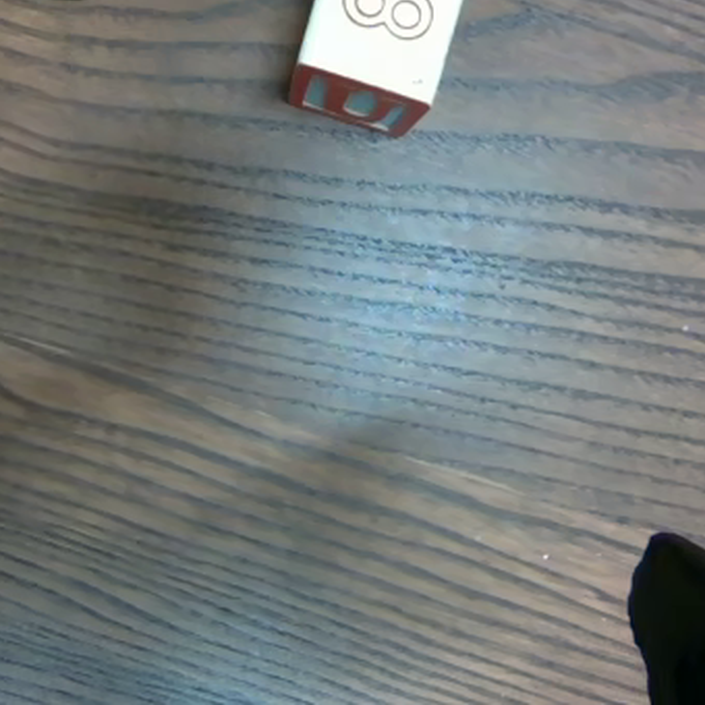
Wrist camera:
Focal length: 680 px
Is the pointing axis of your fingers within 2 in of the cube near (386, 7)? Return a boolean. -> False
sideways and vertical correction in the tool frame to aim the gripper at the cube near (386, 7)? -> Right: 24 mm / up: 72 mm
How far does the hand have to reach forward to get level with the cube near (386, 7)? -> About 84 mm
